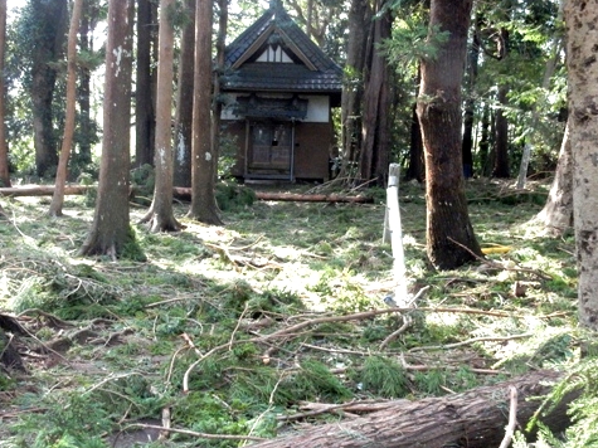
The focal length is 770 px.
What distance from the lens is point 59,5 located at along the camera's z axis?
102 feet

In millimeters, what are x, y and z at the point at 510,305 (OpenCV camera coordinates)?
(2516, 967, 9132)

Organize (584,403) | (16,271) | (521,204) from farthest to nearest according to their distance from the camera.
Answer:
(521,204), (16,271), (584,403)

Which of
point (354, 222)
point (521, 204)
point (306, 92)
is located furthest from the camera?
point (306, 92)

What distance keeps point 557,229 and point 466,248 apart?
4.60 meters

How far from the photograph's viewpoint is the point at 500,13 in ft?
56.0

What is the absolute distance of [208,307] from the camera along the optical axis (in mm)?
8741

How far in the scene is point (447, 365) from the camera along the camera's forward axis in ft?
22.0

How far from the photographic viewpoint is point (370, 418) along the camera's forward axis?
3.77 meters

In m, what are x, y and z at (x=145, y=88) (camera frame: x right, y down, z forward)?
(-5.51, -4.86, 27.57)

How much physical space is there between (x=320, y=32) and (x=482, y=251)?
32356 mm

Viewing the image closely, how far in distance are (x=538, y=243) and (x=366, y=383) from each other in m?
8.38

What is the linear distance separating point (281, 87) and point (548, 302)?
2266 cm

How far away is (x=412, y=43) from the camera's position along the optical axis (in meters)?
9.87

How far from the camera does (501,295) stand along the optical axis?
9603 millimetres

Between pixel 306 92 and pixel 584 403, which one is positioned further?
pixel 306 92

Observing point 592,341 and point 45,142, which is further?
point 45,142

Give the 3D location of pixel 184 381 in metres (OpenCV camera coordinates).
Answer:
(-0.87, 1.21, 5.82)

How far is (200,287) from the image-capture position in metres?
10.0

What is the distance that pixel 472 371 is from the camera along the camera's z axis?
6488 mm

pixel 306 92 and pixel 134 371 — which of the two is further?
pixel 306 92

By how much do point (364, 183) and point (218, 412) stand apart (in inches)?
735

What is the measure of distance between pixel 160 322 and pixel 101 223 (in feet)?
14.1
